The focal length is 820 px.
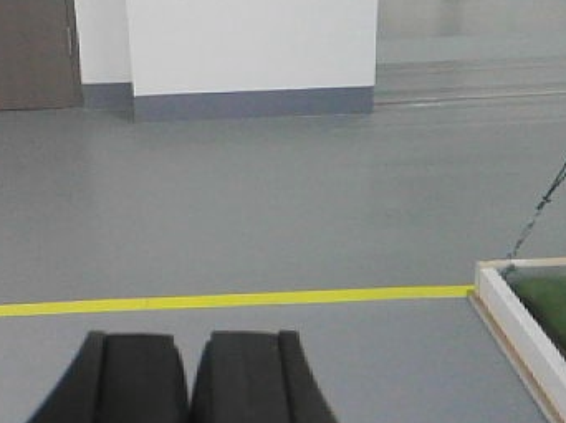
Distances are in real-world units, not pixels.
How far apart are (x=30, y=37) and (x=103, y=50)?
30.2 centimetres

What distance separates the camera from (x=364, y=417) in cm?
155.7

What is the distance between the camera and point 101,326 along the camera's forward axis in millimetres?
1796

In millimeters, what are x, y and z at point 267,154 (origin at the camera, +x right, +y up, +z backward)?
(-54, 198, -2843)

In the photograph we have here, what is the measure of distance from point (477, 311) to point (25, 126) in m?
2.016

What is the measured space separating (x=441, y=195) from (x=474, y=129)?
643 millimetres

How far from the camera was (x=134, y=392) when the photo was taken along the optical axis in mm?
106

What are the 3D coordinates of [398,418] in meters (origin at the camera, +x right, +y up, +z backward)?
(0.208, -0.381, -1.559)

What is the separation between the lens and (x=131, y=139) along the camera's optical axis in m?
3.013

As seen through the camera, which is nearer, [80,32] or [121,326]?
[121,326]

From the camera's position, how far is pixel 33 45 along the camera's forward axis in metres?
3.273

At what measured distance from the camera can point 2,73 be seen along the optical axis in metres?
3.306

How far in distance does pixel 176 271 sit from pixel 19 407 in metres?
0.608

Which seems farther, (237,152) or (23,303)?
(237,152)

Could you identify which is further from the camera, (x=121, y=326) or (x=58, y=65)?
(x=58, y=65)

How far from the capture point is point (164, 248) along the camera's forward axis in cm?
219.2

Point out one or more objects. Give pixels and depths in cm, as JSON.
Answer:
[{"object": "grey floor", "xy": [182, 200], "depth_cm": 247.8}]

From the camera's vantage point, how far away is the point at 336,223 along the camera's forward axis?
2322 millimetres
